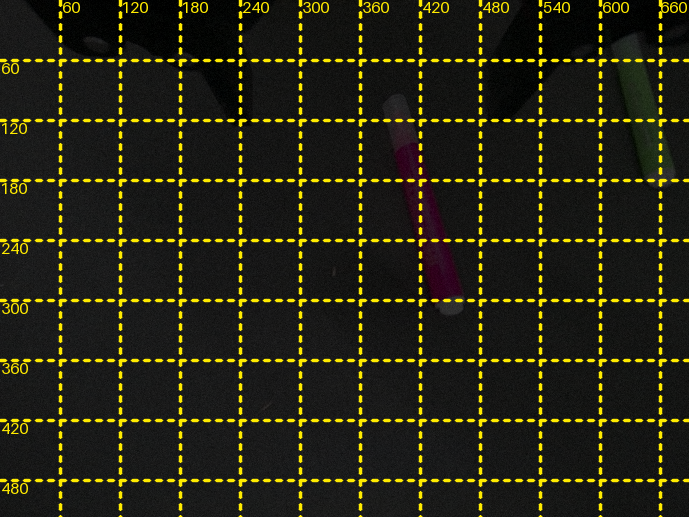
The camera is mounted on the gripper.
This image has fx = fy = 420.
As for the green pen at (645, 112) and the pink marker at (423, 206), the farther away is the green pen.
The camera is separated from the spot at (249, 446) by 180 mm.
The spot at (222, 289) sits 204 mm from the camera.
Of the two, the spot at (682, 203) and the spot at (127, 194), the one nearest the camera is the spot at (127, 194).
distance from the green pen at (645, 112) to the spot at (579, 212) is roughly 91 mm
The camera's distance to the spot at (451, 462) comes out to 188 mm.
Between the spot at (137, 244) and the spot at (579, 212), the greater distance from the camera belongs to the spot at (579, 212).
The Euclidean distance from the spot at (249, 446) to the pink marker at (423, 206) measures 146 mm.
